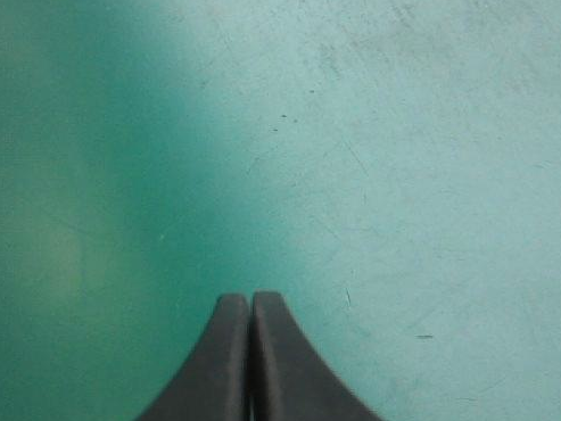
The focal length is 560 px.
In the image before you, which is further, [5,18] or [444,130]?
[5,18]

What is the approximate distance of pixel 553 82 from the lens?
0.403 m

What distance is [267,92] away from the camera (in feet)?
1.459

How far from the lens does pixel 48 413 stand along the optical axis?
1.231ft

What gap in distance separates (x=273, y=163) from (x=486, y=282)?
165mm

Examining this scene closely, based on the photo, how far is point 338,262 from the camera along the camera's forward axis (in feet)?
1.248

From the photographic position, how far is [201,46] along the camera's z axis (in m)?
0.476

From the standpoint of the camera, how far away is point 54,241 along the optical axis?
0.426 metres

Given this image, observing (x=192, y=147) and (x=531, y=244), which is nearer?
(x=531, y=244)

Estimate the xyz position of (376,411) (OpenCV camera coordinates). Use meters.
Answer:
(0.055, 0.117, 0.341)

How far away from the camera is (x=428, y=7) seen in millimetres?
448

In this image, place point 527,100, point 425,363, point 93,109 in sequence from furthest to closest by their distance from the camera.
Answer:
point 93,109
point 527,100
point 425,363

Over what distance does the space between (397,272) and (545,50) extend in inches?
7.74

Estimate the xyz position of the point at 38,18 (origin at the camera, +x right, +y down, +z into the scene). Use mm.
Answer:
(-233, -185, 526)

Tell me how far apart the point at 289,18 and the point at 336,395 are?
0.433 meters

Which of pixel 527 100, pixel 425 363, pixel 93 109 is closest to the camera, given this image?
pixel 425 363

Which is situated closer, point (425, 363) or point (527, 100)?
point (425, 363)

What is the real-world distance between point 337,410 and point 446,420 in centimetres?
28.7

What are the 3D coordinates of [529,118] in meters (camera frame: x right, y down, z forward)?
(0.169, -0.063, 0.396)

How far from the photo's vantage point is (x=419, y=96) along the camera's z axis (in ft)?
1.373

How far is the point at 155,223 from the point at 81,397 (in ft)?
0.420

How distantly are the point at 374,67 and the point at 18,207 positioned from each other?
0.303 meters

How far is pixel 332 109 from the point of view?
1.403ft
